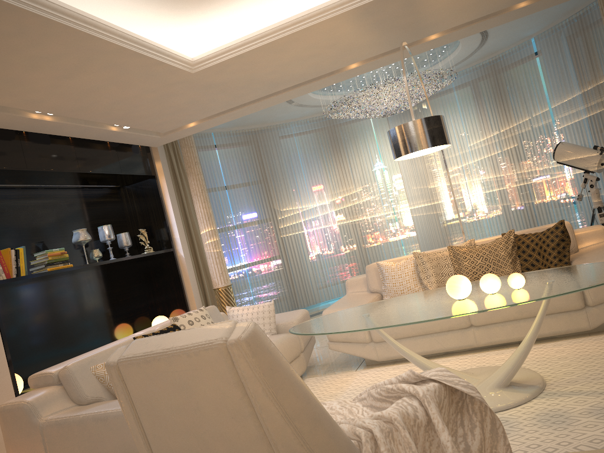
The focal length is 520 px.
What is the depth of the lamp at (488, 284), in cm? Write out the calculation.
Opposite edges: (479, 283), (501, 283)
Actual size ≈ 12.4 cm
Size in the image = 501 - 479 = 22 px
Depth = focal length × actual size / size in the image = 520 × 12.4 / 22 = 293.1 cm
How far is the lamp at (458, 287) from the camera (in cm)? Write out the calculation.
Opposite edges: (445, 287), (471, 287)
Actual size ≈ 15.1 cm
Size in the image = 471 - 445 = 26 px
Depth = focal length × actual size / size in the image = 520 × 15.1 / 26 = 302.0 cm
